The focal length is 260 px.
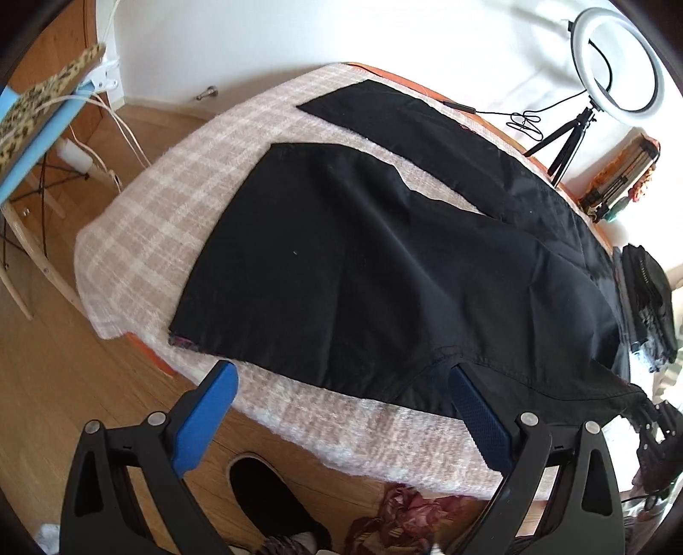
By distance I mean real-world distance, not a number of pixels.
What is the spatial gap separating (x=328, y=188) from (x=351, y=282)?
0.085 metres

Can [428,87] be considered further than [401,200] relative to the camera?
Yes

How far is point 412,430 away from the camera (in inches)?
5.60

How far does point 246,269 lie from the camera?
16.5 centimetres

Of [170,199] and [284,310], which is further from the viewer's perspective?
[170,199]

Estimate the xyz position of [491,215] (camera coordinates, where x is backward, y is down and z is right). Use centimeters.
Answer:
(-25.0, -7.9, 17.1)

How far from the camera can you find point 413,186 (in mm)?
244

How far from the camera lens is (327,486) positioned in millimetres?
460

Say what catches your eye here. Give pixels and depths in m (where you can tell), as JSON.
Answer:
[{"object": "pink-and-white checked blanket", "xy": [162, 222], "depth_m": 0.173}, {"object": "blue chair", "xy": [38, 141]}, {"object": "pants", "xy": [350, 265], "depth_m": 0.177}]

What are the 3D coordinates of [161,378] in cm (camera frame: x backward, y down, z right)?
(-50.7, 23.1, -43.9)

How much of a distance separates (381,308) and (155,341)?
15.2 centimetres

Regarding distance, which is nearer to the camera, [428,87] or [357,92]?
[357,92]

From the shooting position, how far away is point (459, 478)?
13.0 centimetres

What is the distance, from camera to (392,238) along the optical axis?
0.616 ft

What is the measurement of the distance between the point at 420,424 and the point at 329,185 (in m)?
0.191

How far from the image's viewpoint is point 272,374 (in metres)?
0.143

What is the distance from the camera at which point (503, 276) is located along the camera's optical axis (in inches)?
7.86

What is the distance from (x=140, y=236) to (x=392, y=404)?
0.224 m
